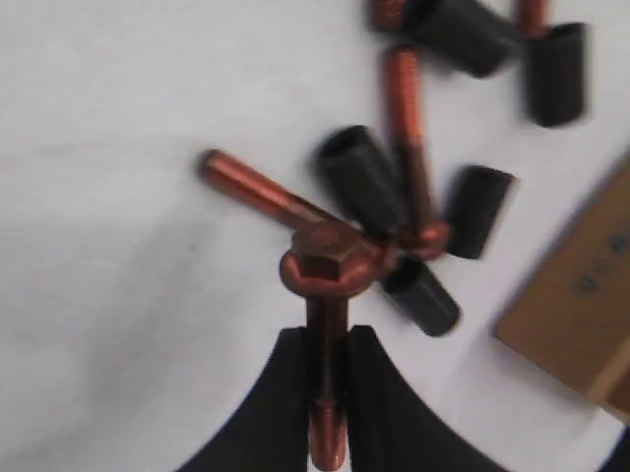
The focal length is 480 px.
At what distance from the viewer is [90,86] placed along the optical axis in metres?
0.115

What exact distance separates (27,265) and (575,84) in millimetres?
177

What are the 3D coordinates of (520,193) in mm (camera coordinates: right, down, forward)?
(82, -9, 201)

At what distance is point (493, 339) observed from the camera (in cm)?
23.2

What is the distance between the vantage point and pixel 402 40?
0.483 ft

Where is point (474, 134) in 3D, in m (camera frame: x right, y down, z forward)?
(0.056, -0.030, 0.177)

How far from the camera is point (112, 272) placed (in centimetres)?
13.5

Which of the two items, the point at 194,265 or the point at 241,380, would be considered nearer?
the point at 194,265

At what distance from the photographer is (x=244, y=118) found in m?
0.135

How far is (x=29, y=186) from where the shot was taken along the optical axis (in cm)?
11.7

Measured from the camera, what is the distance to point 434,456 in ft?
0.229

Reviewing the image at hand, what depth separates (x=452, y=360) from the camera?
8.79 inches

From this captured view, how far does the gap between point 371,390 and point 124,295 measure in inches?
3.27

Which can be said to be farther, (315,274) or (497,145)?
(497,145)

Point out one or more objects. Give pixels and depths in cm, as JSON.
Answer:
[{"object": "held bolt", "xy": [330, 265], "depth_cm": 8.8}]

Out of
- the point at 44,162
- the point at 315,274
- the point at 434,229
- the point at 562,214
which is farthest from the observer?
the point at 562,214

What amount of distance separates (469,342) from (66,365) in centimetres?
16.5

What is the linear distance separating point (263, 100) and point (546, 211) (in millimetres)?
143
